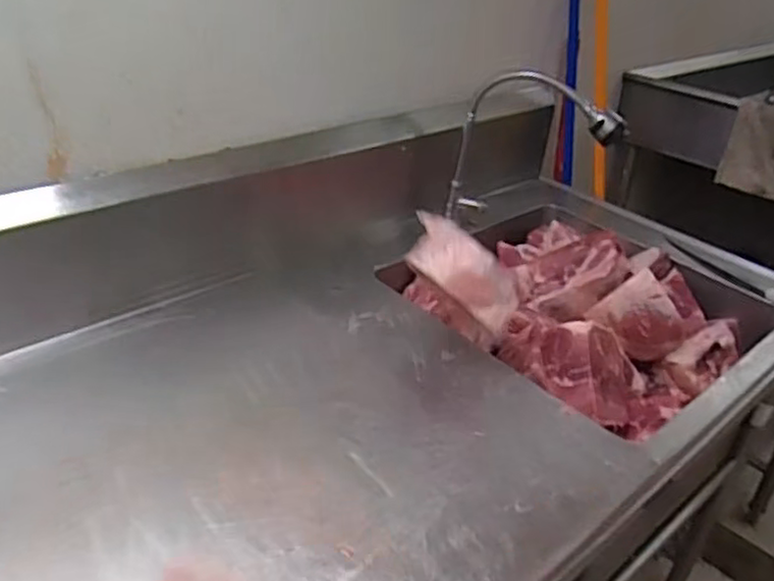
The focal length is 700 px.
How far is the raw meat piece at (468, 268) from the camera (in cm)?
91.8
